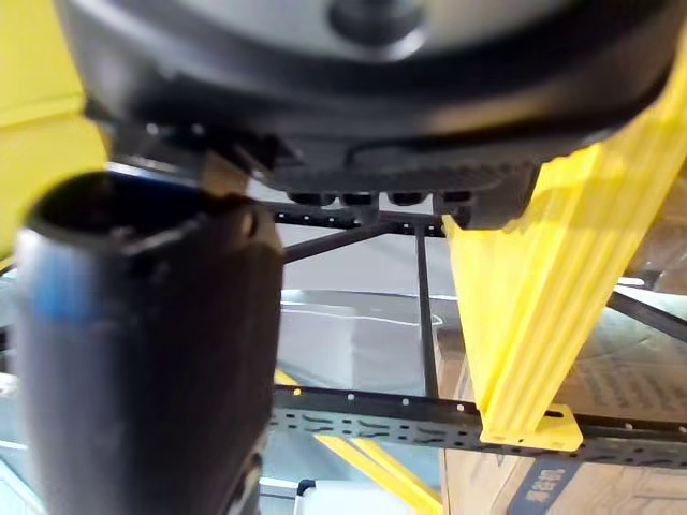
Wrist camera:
Operator: how much deeper in the frame is the spot at [260, 472] than the spot at [290, 58]
Use cm.
Robot: about 3 cm
Operator: Would the spot at [268, 277] be farther from the viewpoint than the spot at [125, 341]?
Robot: yes
Operator: Give me the depth of the spot at [158, 181]. Use cm.
Robot: about 5 cm
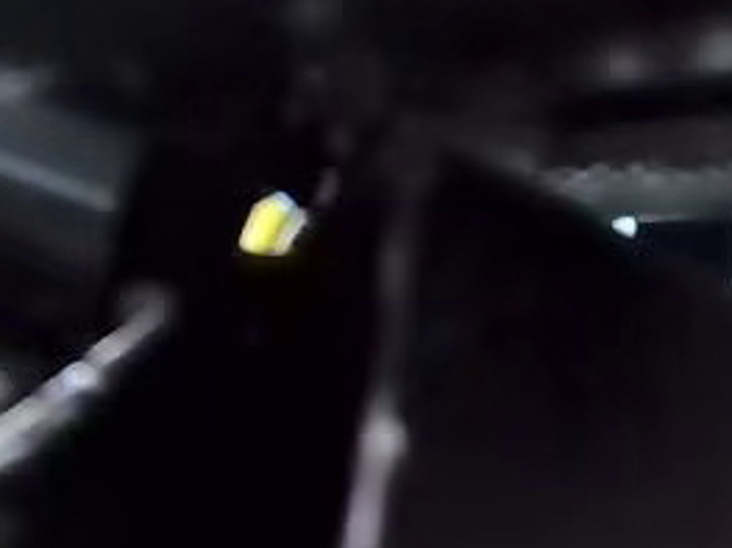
Operator: Give me the depth of the spot at [680, 59]. Use cm.
Robot: about 5 cm
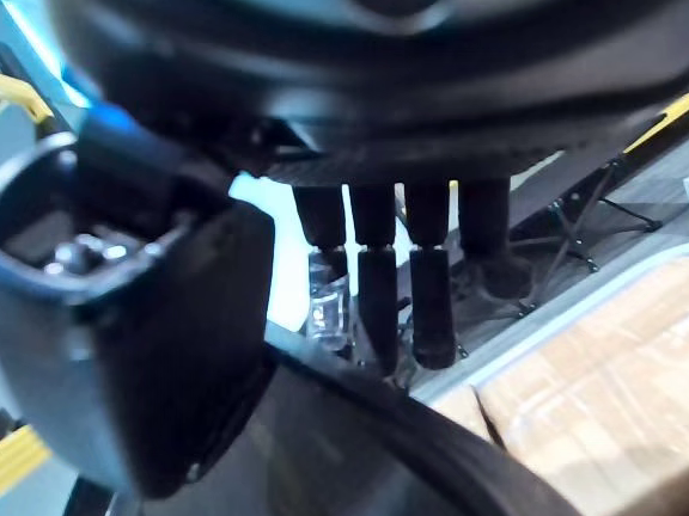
Operator: Give me the depth of the spot at [481, 81]. Use cm.
Robot: about 5 cm
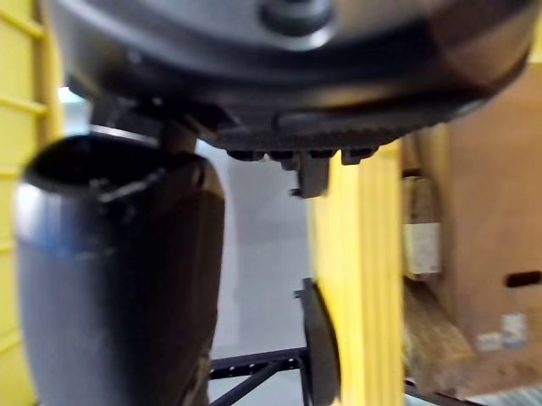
Operator: Give me the depth of the spot at [279, 83]. Use cm.
Robot: about 5 cm
